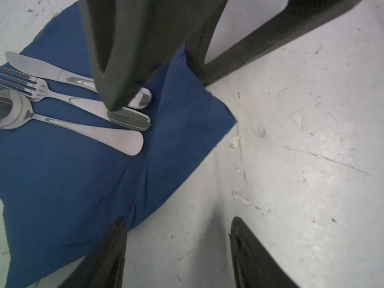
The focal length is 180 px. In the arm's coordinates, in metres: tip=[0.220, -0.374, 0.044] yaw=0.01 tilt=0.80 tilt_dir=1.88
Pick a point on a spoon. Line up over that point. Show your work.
Spoon: at (100, 135)
Where the gripper would land: (189, 220)
Error right in the picture ≈ -0.068 m
Error up in the picture ≈ 0.057 m
Picture right, in the arm's axes = (cos(yaw), sin(yaw)) = (cos(0.01), sin(0.01)) = (1.000, 0.010)
Picture up, in the arm's axes = (-sin(yaw), cos(yaw)) = (-0.010, 1.000)
Move = error right × picture right + error up × picture up = -0.068 × (1.000, 0.010) + 0.057 × (-0.010, 1.000) = (-0.069, 0.056) m
Goal = tip + move = (0.220, -0.374) + (-0.069, 0.056) = (0.151, -0.318) m
Length of the move = √((-0.069)² + 0.056²) = 0.089 m
Lined up before the move (within 0.02 m)? 0.089 ≥ 0.02, so no
